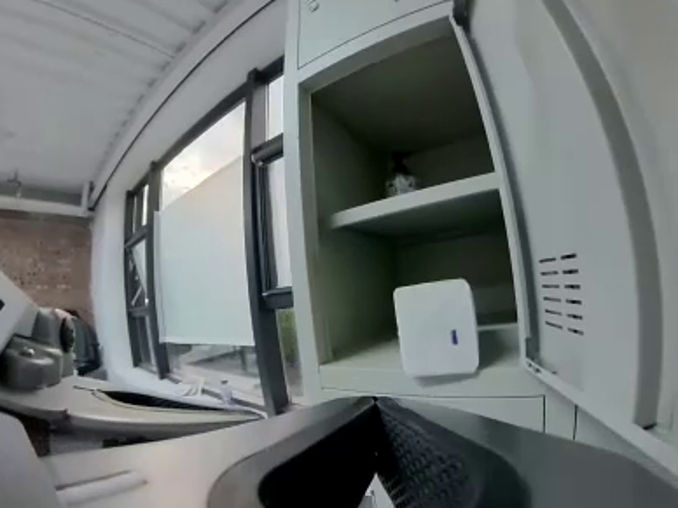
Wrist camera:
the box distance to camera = 9.6 inches
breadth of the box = 3.0 inches
